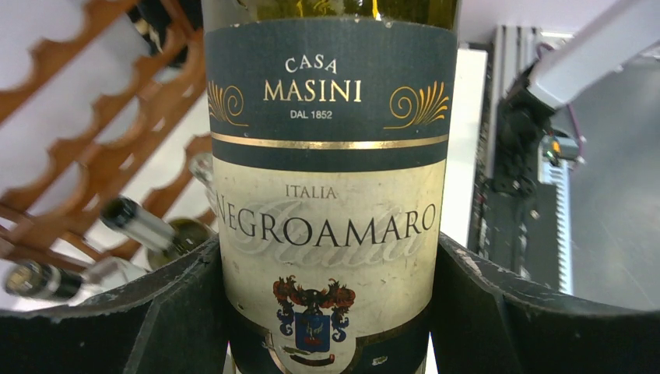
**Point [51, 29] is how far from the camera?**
55.5 centimetres

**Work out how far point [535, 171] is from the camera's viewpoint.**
55.8 centimetres

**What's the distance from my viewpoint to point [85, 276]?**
33.6 centimetres

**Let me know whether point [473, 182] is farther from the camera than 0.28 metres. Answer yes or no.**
Yes

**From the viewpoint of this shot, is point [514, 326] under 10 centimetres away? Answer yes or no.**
Yes

